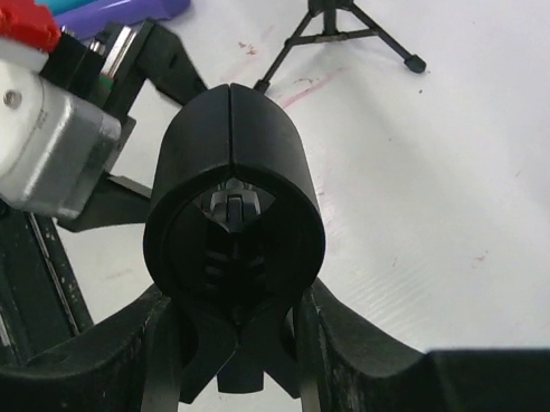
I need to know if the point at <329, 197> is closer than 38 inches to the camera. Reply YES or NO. YES.
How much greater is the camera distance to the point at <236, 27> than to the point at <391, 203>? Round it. Just about 3 inches.
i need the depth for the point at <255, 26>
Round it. The depth is 20 inches.
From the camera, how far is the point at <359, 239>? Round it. Roughly 17 inches from the viewpoint.
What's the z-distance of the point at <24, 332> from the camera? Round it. That's 17 inches.
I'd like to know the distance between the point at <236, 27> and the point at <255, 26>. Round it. approx 1 inch
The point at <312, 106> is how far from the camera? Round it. I'd estimate 19 inches.
